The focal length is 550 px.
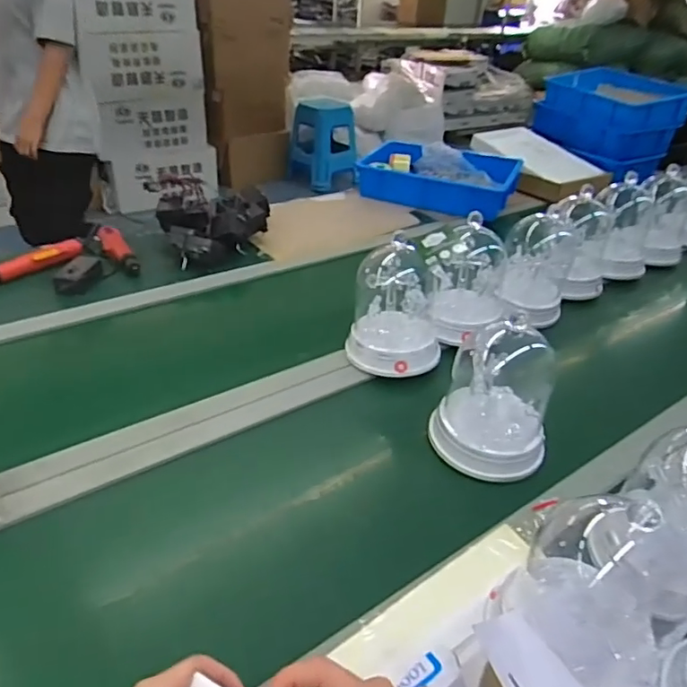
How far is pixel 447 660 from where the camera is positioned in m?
0.434

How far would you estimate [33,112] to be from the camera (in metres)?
1.687

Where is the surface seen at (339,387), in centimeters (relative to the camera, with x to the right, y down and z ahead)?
(-0.6, 6.6, 81.2)

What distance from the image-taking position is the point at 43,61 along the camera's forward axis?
1.629 meters

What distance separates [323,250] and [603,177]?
874 mm

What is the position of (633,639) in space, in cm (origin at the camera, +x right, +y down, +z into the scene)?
(25.0, 25.5, 47.0)

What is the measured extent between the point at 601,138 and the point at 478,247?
95.1 cm

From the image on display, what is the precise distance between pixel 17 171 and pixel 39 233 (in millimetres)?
215

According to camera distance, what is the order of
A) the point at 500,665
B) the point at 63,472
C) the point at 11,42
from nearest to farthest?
the point at 500,665, the point at 63,472, the point at 11,42

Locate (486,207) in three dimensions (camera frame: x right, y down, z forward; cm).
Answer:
(36.2, -34.4, 138.4)

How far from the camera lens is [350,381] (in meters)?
0.827

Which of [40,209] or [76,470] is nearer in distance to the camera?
[76,470]

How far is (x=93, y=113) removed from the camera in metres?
1.760

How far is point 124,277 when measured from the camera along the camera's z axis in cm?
107.0

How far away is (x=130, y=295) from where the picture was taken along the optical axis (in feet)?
3.411

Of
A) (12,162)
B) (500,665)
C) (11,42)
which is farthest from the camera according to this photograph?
(12,162)

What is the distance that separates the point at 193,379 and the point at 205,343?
90 mm

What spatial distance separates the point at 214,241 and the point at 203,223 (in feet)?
0.140

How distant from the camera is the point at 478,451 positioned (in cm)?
70.4

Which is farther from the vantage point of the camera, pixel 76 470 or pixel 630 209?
pixel 630 209

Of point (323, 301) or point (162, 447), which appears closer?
point (162, 447)

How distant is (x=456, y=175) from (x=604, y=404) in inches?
29.20

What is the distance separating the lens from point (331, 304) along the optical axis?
48.05 inches
